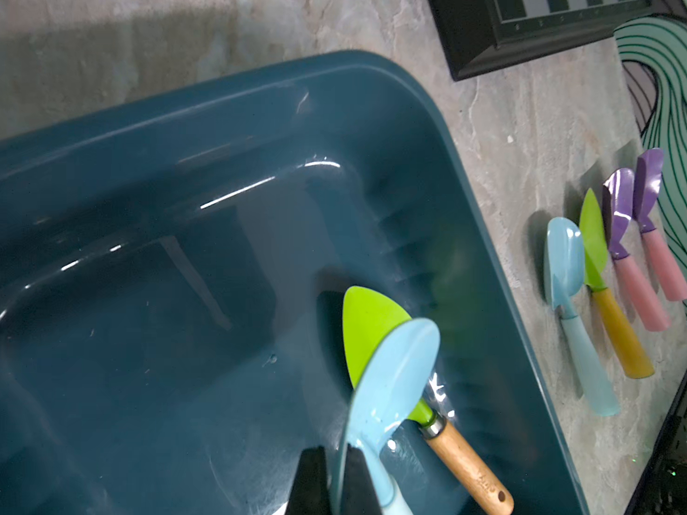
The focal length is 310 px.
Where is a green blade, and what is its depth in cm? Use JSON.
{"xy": [591, 216], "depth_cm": 35.4}
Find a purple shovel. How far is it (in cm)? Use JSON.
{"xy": [619, 185], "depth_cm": 37.3}
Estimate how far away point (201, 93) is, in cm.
10.6
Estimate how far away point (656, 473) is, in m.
0.417
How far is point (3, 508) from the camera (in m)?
0.125
